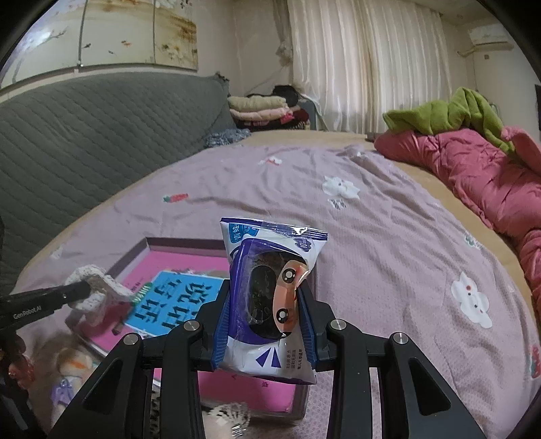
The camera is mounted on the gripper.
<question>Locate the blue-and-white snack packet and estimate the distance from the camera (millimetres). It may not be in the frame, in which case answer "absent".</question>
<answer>(270,297), 110 mm</answer>
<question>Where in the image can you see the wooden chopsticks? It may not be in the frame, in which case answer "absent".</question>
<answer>absent</answer>
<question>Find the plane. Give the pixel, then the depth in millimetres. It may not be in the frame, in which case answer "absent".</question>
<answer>absent</answer>
